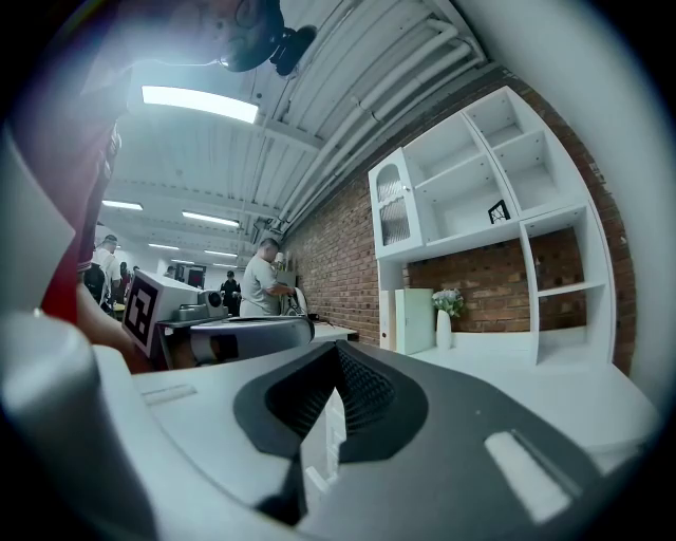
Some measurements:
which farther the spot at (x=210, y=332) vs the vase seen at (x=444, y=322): the vase seen at (x=444, y=322)
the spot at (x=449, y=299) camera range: 681mm
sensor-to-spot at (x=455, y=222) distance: 760mm
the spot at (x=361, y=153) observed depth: 1559mm
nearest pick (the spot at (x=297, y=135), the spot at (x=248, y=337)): the spot at (x=248, y=337)
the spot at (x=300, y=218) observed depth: 3058mm
